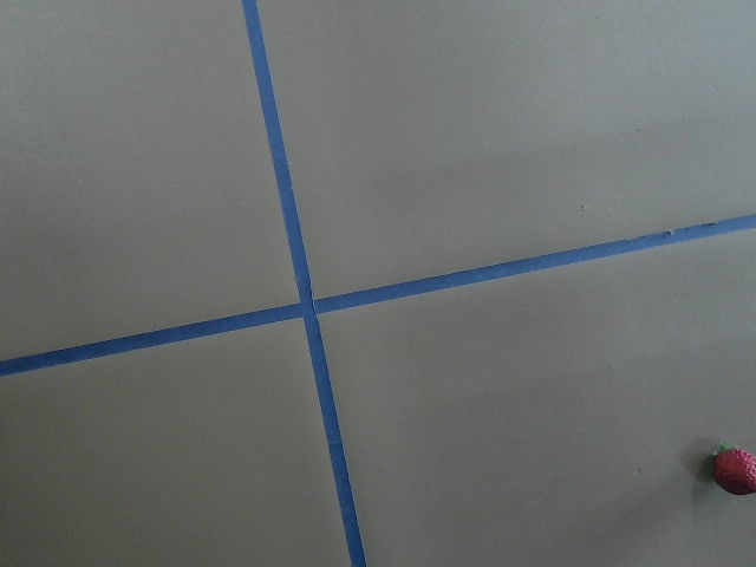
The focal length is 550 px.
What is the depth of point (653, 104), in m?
0.400
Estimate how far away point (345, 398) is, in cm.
37.5
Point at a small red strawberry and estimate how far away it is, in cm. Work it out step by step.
Position in the image: (734, 463)
Opposite edges: (734, 448), (734, 494)
Span in the image = 494 - 448 = 46 px
Actual span ≈ 3.0 cm
Depth = focal length · actual span / span in the image = 550 · 3.0 / 46 = 35.9 cm
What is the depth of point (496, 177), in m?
0.389
